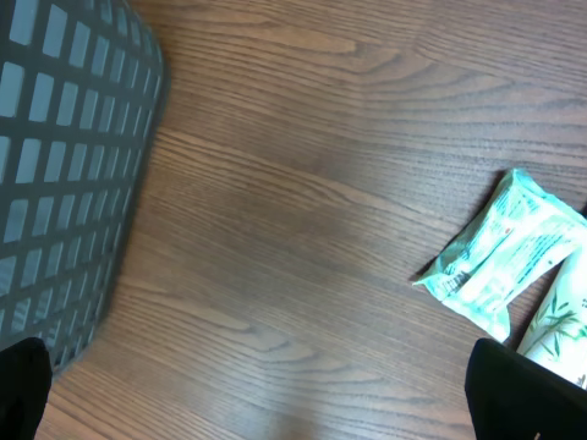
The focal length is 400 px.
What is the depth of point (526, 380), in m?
0.074
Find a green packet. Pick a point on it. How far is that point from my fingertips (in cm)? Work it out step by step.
Where the fingertips would meet: at (247, 361), depth ~ 9.5 cm
Green packet: at (527, 230), depth ~ 30.5 cm
Ahead = object depth - fingertip depth = 30.5 - 9.5 = 21.0 cm
Right of the fingertips ~ 21.5 cm
Down from the fingertips ~ -2.7 cm
Straight-line distance = sqrt(ahead**2 + right**2 + down**2) = sqrt(21.0**2 + 21.5**2 + (-2.7)**2) = 30.2 cm
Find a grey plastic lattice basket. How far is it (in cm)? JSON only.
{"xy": [33, 84], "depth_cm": 20.7}
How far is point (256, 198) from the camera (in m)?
0.386
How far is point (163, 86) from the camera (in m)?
0.379
